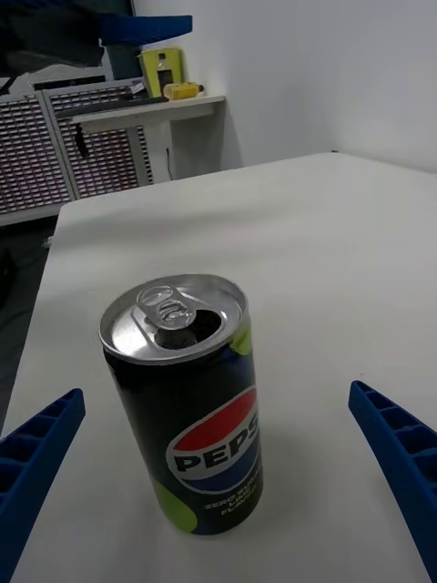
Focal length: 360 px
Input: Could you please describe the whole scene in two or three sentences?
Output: An opened, mostly black Pepsi can stands on a white tabletop, with blue gripper fingers visible at the left and right edges. In the background there is a white wall, a shelf holding some yellow items, and panels with rows of small reddish shapes.
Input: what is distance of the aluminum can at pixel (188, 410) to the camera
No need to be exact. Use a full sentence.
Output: Relative to the camera, the aluminum can at pixel (188, 410) sits at a depth of 11 cm.
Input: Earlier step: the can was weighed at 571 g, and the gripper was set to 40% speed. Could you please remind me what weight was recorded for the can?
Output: 571 g
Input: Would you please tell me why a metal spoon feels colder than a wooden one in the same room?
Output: Metal conducts heat away from your hand faster than wood does.
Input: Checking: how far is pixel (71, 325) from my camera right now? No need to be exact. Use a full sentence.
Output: Along the camera's viewing axis, pixel (71, 325) is 32 cm out.
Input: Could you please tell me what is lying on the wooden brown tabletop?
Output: The tabletop is white; a can stands on it.
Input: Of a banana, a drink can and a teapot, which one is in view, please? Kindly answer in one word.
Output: Can
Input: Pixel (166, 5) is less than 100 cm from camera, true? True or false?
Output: False.
